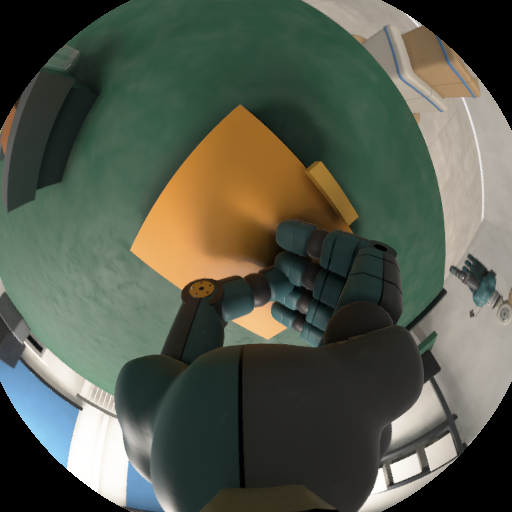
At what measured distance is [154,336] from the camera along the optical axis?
298 millimetres

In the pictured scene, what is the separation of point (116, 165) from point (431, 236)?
0.545m

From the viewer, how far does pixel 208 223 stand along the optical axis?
0.141 metres

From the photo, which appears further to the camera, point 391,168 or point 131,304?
point 131,304

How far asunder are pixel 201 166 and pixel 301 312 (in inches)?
5.85

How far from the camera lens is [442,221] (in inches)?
8.01

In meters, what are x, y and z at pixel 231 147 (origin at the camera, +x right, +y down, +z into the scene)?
(-0.019, -0.082, 0.112)

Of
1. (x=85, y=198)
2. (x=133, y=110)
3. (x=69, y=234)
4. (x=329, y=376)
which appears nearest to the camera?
(x=329, y=376)

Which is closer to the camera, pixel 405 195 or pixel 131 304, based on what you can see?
pixel 405 195

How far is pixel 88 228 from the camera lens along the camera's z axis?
175 mm

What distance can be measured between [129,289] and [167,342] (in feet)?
0.753

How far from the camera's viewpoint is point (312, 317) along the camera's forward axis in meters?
0.131

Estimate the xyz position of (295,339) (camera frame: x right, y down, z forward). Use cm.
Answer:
(8.1, 17.0, 31.6)

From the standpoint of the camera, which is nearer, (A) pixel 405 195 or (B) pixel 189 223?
(B) pixel 189 223

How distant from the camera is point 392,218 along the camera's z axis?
0.200 meters

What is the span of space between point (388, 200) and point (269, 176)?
190 millimetres

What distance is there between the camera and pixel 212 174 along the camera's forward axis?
12.1 cm

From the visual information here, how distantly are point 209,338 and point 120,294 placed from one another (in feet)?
0.887

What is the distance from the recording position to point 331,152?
0.518ft

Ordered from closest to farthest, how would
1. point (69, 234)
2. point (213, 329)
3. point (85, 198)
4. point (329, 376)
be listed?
point (329, 376) → point (213, 329) → point (85, 198) → point (69, 234)

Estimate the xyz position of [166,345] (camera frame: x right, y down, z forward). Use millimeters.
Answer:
(-48, 48, 75)

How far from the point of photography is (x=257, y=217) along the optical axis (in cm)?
14.1

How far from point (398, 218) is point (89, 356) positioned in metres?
1.134
